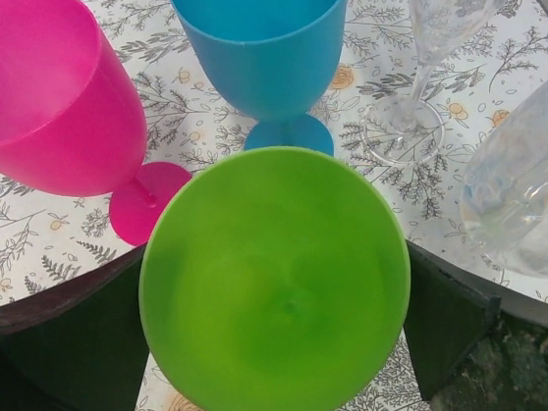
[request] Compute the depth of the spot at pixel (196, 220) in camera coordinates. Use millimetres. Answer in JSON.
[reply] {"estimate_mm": 133}
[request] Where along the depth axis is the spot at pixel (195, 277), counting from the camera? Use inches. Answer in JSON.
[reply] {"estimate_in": 5.5}
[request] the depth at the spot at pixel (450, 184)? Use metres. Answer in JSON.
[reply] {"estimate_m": 0.296}
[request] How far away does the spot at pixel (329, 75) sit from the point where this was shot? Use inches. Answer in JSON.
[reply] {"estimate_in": 7.8}
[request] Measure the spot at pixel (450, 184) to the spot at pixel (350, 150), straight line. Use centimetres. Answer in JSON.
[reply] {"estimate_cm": 8.3}
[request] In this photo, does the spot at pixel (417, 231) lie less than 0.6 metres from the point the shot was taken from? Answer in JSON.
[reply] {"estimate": true}
